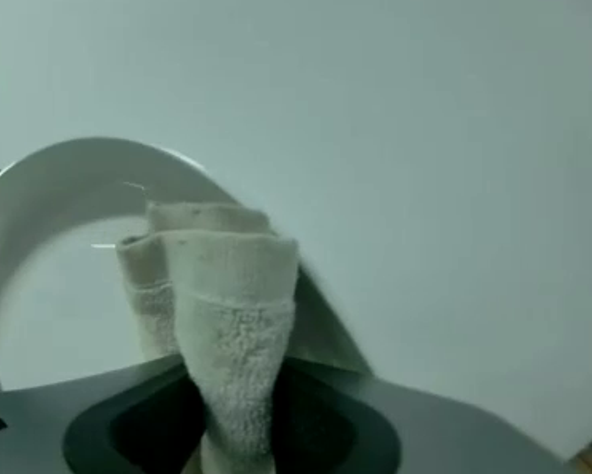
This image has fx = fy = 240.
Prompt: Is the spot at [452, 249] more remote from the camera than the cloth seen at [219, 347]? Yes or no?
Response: yes

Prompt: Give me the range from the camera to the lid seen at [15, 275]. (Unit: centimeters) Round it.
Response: 9 centimeters.

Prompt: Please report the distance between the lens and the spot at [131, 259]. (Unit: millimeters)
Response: Roughly 88 millimeters.

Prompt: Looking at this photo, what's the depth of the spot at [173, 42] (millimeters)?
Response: Looks like 201 millimeters.

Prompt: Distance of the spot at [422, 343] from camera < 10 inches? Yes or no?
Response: yes

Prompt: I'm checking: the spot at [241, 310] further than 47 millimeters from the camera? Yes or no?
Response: yes

